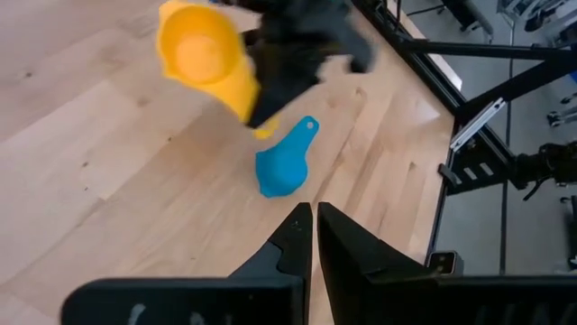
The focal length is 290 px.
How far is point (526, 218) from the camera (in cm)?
259.4
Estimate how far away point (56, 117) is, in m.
0.277
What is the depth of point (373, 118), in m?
0.545
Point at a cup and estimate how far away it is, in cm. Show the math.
Location: (206, 56)
Endpoints: (190, 87), (229, 21)
Span in pixels = √((229 - 190)² + (87 - 21)²) = 77 px
Physical span ≈ 6.6 cm
Distance from the camera = focal length × physical span / span in pixels = 290 × 6.6 / 77 = 24.9 cm
